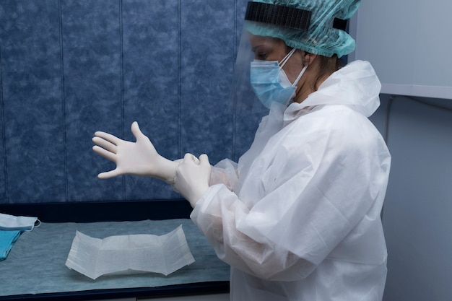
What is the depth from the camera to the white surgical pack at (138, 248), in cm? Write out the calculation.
Edges: (65, 262), (193, 255)
Actual size parallel to the image plane ≈ 39.1 cm
Size in pixels = √((193 − 65)² + (262 − 255)²) = 128 px
Focal length ≈ 490 px
Depth = focal length × actual size ÷ size in pixels = 490 × 39.1 ÷ 128 = 149.7 cm
